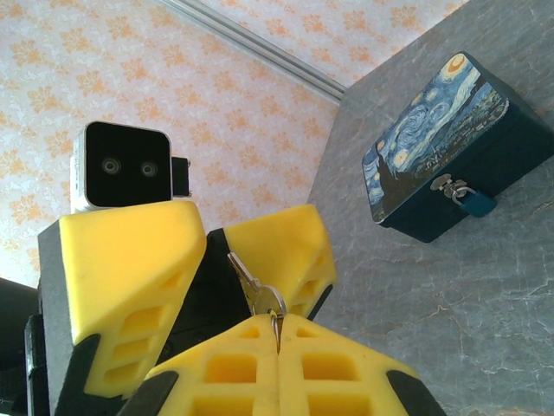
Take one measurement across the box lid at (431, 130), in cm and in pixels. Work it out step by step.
Real size: about 16.8 cm
Opposite edges: (367, 192), (485, 79)
Apparent size = sqrt((485 - 367)^2 + (192 - 79)^2) = 163 px
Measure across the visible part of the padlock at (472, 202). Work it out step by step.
Real size: about 2.4 cm
Opposite edges: (468, 212), (478, 191)
Apparent size = sqrt((478 - 468)^2 + (212 - 191)^2) = 23 px
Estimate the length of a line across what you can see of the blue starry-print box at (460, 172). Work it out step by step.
Real size: about 15.0 cm
Opposite edges: (402, 113), (494, 206)
Apparent size = sqrt((494 - 402)^2 + (206 - 113)^2) = 131 px
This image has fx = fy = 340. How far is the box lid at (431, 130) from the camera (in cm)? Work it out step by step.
Distance from the camera = focal length * real size / apparent size = 340 * 16.8 / 163 = 35.0 cm
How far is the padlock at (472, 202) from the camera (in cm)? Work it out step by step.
Distance from the camera = focal length * real size / apparent size = 340 * 2.4 / 23 = 35.5 cm
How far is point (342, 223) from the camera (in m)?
0.60
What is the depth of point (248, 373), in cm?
7.2
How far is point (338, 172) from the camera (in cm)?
70.5
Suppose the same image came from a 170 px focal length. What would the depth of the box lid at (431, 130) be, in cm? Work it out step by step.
Distance from the camera = focal length * real size / apparent size = 170 * 16.8 / 163 = 17.5 cm
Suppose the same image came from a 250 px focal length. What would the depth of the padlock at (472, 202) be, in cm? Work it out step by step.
Distance from the camera = focal length * real size / apparent size = 250 * 2.4 / 23 = 26.1 cm
